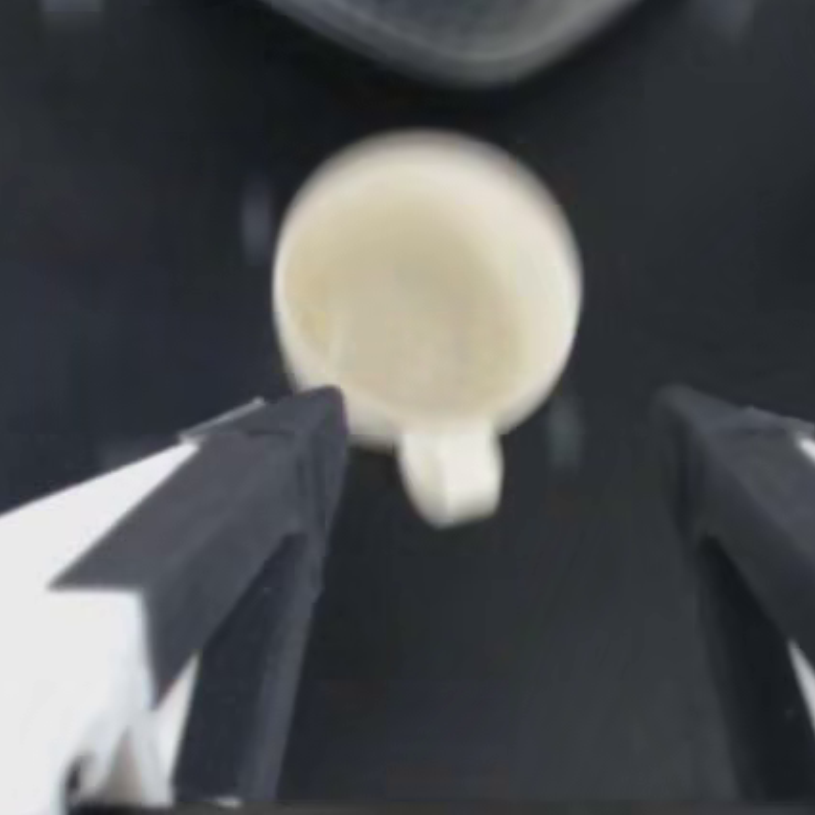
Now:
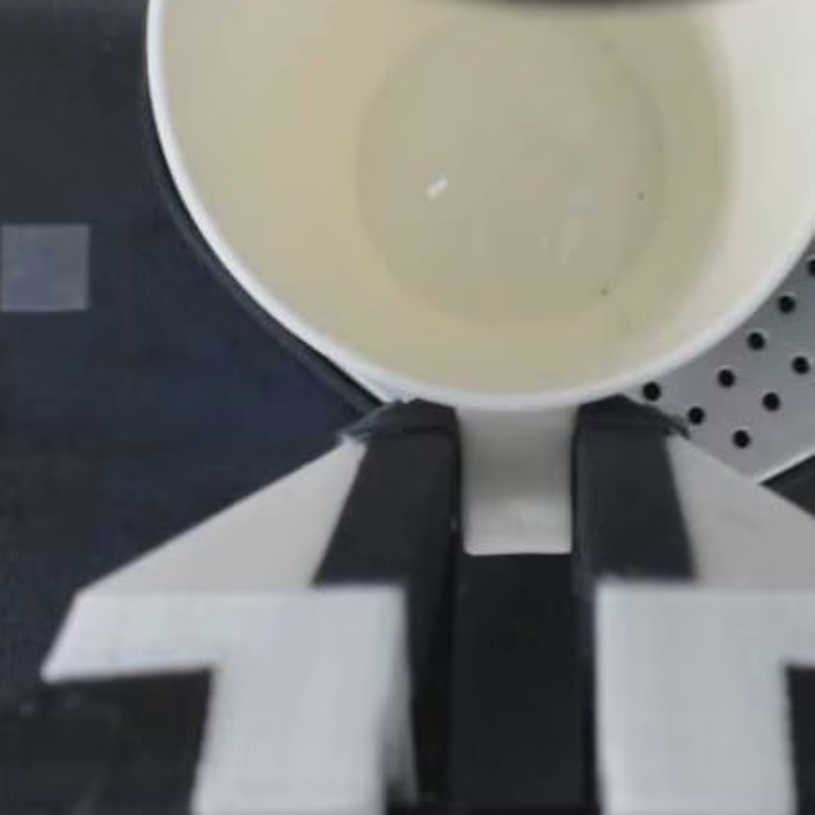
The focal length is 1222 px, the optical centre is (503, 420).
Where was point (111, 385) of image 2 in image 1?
[122, 47]
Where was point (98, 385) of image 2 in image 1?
[113, 48]
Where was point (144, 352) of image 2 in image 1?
[140, 25]
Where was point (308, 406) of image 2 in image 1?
[255, 51]
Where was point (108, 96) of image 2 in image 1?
out of view
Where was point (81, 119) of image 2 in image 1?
out of view
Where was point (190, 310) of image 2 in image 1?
out of view
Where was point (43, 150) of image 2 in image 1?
out of view
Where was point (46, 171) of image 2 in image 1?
out of view
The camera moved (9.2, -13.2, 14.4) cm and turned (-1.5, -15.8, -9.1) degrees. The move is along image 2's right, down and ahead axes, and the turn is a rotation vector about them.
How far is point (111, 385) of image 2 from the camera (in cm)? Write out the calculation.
Same point in image 1: (122, 47)
Lens distortion: small
Without the rotation = (122, 47) rotated by (1.5, 15.8, 9.1) degrees = (531, -1)
Disparity in x = 531 - 111 = 420 px
Pixels from centre = 531 - 503 = 28 px
Depth = (focal length · move right - pixels from centre · move ahead) / disparity = (1222 · 9.2 - 28 · 14.4) / 420 = (11242.4 - 403.2) / 420 = 10839.2 / 420 = 25.8 cm
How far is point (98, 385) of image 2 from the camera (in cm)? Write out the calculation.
Same point in image 1: (113, 48)
Lens distortion: small
Without the rotation = (113, 48) rotated by (1.5, 15.8, 9.1) degrees = (522, 0)
Disparity in x = 522 - 98 = 424 px
Pixels from centre = 522 - 503 = 19 px
Depth = (focal length · move right - pixels from centre · move ahead) / disparity = (1222 · 9.2 - 19 · 14.4) / 424 = (11242.4 - 273.6) / 424 = 10968.8 / 424 = 25.9 cm
